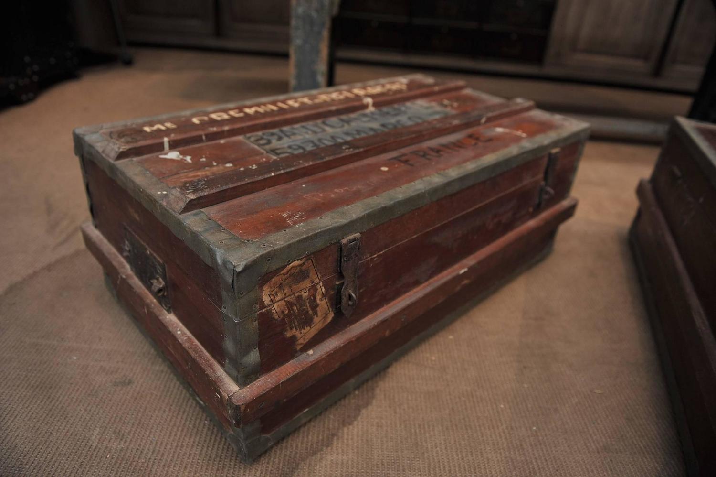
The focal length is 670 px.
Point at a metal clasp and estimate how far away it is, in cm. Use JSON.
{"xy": [349, 273], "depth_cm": 120.5}
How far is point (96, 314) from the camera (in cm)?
155.2
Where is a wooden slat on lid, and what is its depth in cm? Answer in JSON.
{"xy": [329, 155], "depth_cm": 136.0}
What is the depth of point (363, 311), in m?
1.301
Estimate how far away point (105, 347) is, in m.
1.460
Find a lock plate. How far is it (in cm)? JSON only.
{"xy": [147, 267], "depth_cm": 130.3}
